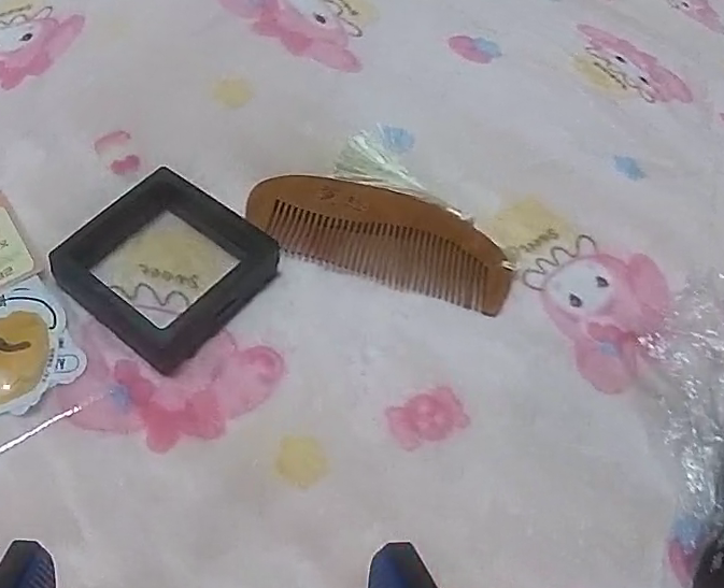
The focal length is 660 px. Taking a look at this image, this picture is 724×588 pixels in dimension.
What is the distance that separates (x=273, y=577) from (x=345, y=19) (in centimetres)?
29.9

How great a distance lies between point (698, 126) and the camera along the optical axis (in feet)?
1.299

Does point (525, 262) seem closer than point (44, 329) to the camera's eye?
No

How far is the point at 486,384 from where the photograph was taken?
259 millimetres

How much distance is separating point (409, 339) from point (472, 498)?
6.9cm

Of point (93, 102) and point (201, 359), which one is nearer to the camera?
point (201, 359)

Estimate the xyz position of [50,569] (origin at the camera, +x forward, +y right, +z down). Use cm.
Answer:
(10.0, -5.4, 4.8)

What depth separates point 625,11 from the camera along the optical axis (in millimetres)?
470

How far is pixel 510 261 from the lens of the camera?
0.302 m

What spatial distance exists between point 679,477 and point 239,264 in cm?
20.5

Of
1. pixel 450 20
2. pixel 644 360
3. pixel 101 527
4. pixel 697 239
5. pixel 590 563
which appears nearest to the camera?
pixel 101 527

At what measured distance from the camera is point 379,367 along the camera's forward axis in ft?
0.834

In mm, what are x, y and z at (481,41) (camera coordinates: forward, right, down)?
(396, 81, -159)

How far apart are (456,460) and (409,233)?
0.105m

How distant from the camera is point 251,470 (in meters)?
0.221

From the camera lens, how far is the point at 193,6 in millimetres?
327

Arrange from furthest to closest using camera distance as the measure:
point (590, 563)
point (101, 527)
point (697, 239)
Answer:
point (697, 239) → point (590, 563) → point (101, 527)

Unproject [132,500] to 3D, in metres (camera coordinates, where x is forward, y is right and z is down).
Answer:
(0.207, -0.077, 0.070)

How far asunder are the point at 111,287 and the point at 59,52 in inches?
5.94

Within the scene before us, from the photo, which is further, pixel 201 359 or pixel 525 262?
pixel 525 262

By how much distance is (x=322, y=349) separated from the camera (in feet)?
0.833

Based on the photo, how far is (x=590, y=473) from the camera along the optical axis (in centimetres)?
24.6

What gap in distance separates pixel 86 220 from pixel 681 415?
27.6cm
